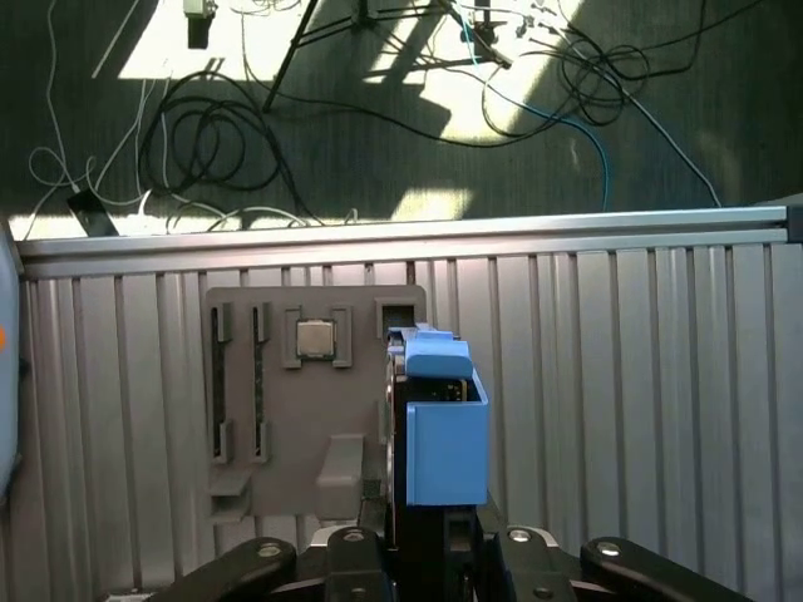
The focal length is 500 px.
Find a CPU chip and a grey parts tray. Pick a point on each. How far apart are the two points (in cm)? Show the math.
CPU chip: pixel (315, 340), depth ≈ 45.7 cm
Grey parts tray: pixel (252, 378), depth ≈ 44.7 cm
Gap in the image plane ≈ 6.5 cm
Depth gap = 45.7 − 44.7 = 1.0 cm
Straight-line distance = √(gap in the image plane² + depth gap²) = √(6.5² + 1.0²) = 6.6 cm
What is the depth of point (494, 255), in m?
0.484
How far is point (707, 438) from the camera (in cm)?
49.4
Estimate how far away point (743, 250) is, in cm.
49.0
